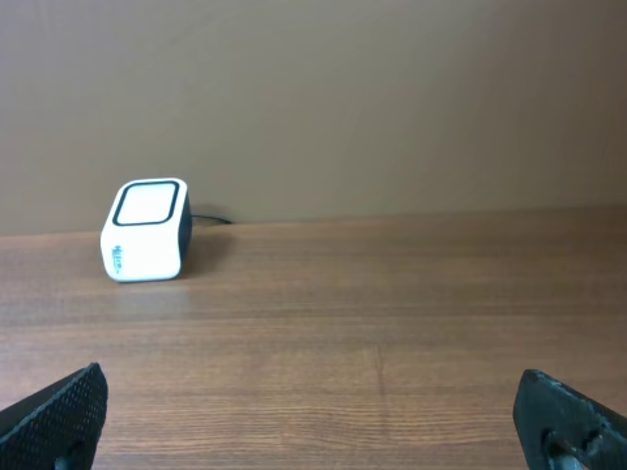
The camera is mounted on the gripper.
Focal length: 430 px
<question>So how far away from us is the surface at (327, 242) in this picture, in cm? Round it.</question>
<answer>roughly 58 cm</answer>
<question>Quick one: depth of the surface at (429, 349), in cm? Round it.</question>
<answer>roughly 38 cm</answer>
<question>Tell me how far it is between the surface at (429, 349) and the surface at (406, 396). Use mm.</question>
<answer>roughly 61 mm</answer>
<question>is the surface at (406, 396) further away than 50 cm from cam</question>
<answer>nope</answer>
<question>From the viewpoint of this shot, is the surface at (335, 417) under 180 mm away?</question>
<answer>nope</answer>
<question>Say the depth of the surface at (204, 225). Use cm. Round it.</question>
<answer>roughly 64 cm</answer>
